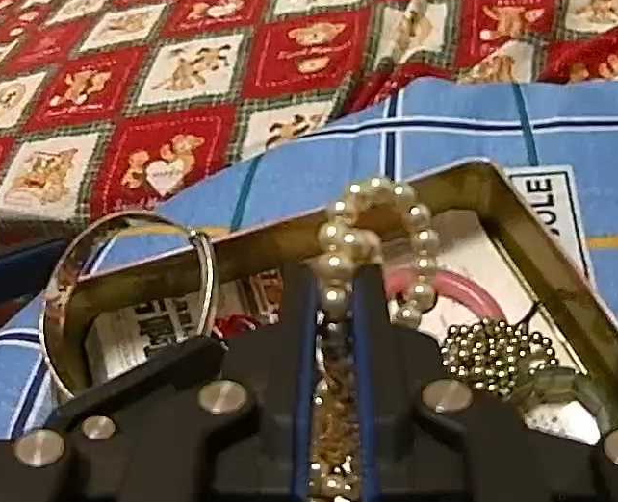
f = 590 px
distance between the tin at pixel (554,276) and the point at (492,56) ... 20 cm
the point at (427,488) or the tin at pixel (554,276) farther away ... The tin at pixel (554,276)
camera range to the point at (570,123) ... 30 cm
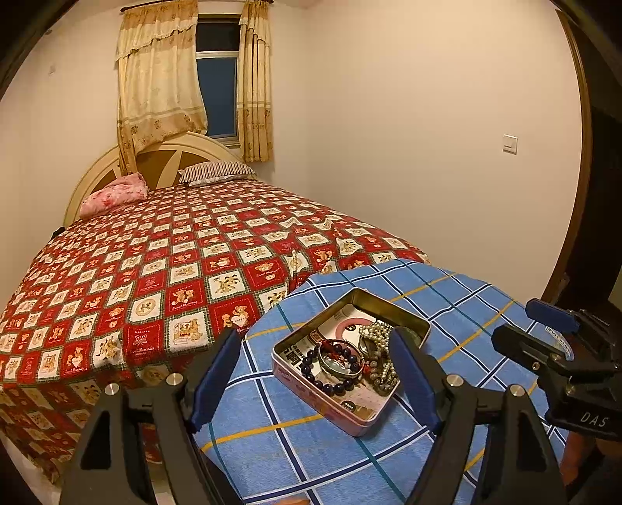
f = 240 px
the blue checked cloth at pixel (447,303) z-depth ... 42 cm
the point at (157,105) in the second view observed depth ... 131 cm
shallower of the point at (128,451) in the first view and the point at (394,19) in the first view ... The point at (128,451) in the first view
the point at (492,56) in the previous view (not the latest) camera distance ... 37 cm
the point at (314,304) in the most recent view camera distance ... 42 cm
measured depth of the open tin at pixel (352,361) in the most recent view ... 30 cm
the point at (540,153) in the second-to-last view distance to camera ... 29 cm
